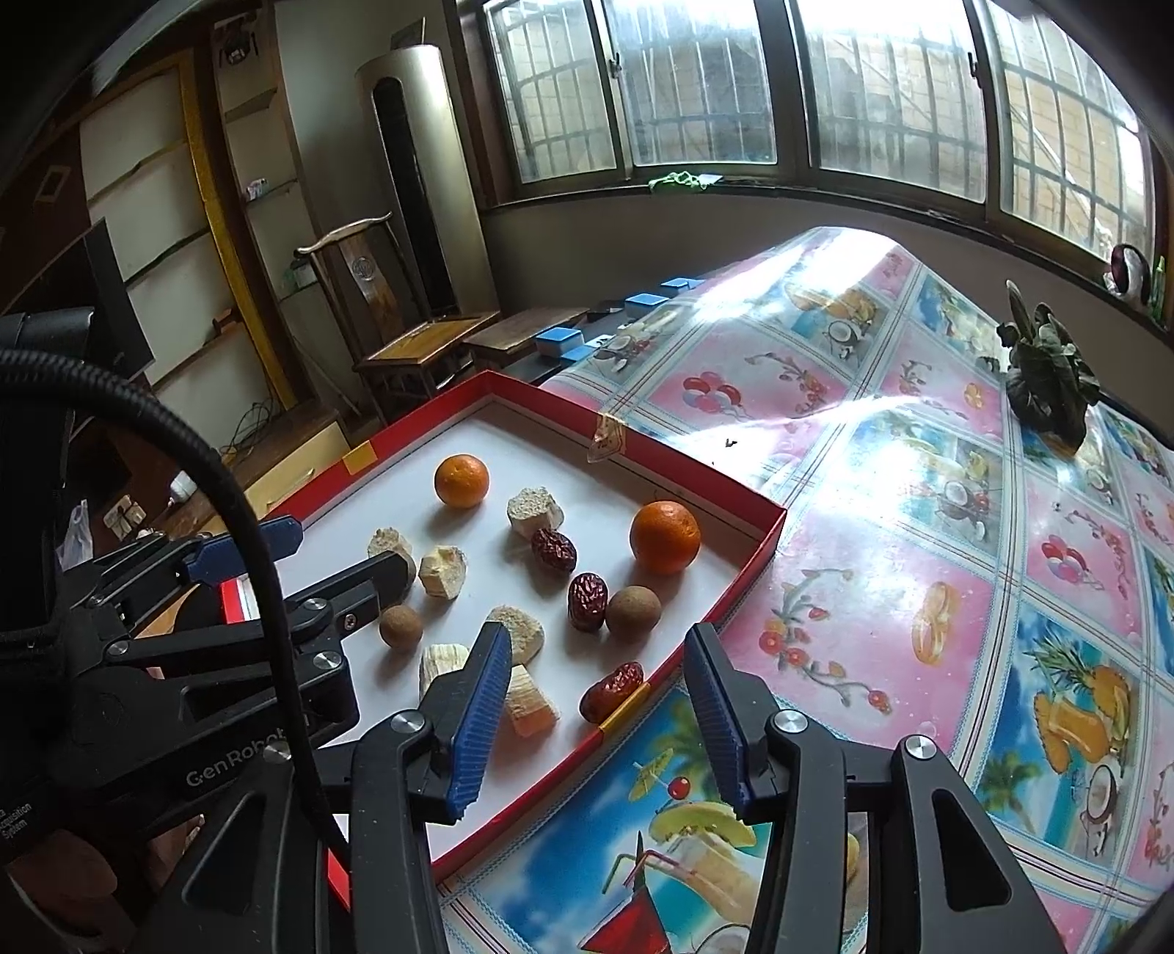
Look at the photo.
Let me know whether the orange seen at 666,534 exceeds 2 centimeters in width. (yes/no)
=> yes
